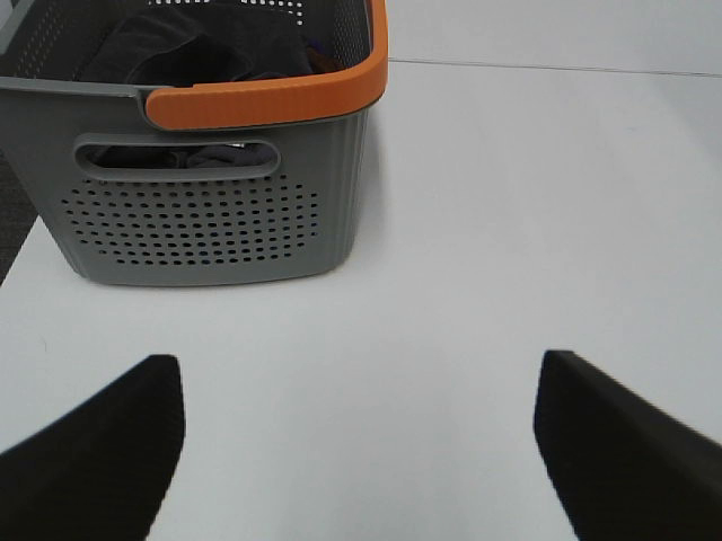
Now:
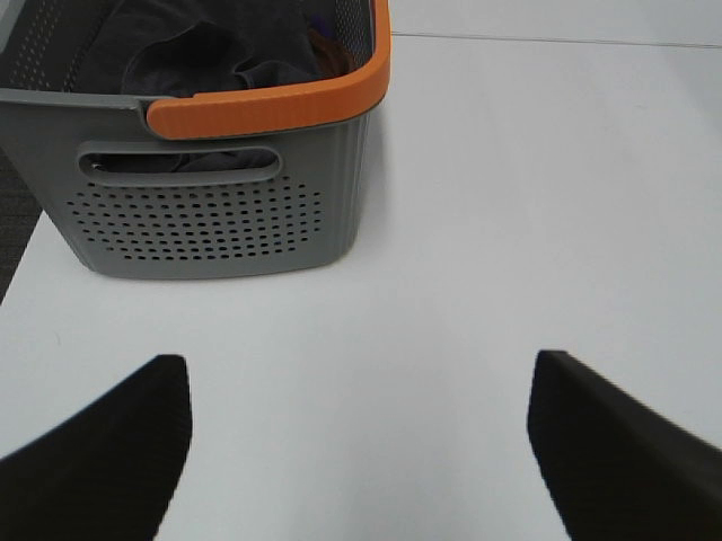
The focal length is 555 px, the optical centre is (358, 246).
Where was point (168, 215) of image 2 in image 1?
[163, 215]
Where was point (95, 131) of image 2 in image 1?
[93, 122]
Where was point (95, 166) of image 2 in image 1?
[91, 161]
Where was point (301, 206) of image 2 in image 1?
[298, 208]
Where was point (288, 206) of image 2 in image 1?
[285, 208]
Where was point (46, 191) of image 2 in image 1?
[41, 188]
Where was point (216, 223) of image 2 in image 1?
[211, 224]
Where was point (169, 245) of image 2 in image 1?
[163, 248]
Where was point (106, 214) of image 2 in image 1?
[100, 213]
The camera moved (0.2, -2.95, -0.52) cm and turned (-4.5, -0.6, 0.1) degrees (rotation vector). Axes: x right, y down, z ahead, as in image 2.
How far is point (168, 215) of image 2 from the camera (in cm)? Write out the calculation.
Same point in image 1: (163, 215)
Lens distortion: small
With the camera's turn undone = (163, 215) rotated by (4.5, 0.6, -0.1) degrees = (168, 172)
Shift in y = 172 − 215 = -43 px
Pixels from centre = 172 − 246 = -74 px
Depth = (focal length × move down − pixels from centre × move ahead) / shift = (555 × (-2.95) − (-74) × (-0.52)) / (-43) = (-1637.25 − 38.48) / (-43) = -1675.73 / (-43) = 39.0 cm
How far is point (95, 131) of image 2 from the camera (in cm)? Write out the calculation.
Same point in image 1: (93, 122)
Lens distortion: small
With the camera's turn undone = (93, 122) rotated by (4.5, 0.6, -0.1) degrees = (94, 77)
Shift in y = 77 − 131 = -54 px
Pixels from centre = 77 − 246 = -169 px
Depth = (focal length × move down − pixels from centre × move ahead) / shift = (555 × (-2.95) − (-169) × (-0.52)) / (-54) = (-1637.25 − 87.88) / (-54) = -1725.13 / (-54) = 31.9 cm
